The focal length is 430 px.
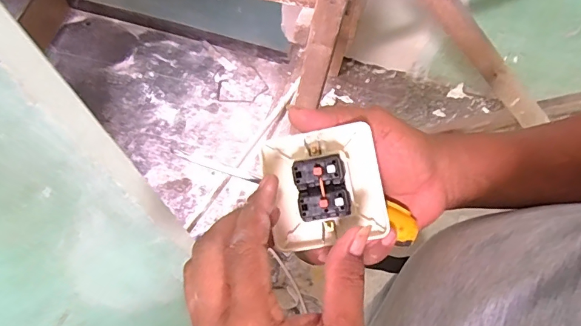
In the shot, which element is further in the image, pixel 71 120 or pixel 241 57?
pixel 241 57

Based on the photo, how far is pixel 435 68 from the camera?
62.11 inches

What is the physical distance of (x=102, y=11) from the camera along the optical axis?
1.924m

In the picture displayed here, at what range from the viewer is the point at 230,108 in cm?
174.7

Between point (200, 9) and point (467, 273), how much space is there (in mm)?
1638

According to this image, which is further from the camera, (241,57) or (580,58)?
(241,57)

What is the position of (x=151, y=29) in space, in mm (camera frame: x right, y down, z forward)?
(-610, -586, 1899)

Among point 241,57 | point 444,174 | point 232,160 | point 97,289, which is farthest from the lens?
point 241,57

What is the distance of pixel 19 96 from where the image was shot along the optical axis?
333mm

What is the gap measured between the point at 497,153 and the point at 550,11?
3.553 feet

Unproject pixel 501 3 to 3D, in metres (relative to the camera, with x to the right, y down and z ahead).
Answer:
(0.595, -0.449, 1.215)

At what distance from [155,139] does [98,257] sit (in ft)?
4.018

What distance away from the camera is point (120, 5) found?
1849mm

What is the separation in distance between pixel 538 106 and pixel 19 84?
813 millimetres

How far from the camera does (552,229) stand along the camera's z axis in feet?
0.886

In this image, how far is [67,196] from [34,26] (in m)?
1.730

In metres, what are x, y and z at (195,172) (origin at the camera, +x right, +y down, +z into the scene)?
(-0.361, 0.038, 1.639)

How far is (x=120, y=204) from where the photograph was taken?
21.20 inches

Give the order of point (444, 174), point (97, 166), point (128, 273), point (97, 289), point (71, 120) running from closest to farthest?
point (444, 174)
point (71, 120)
point (97, 166)
point (97, 289)
point (128, 273)

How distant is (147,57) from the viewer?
72.65 inches

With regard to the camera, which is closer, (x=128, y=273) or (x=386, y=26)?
(x=128, y=273)

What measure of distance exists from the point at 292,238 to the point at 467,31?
1.830 ft

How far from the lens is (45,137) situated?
37.7cm
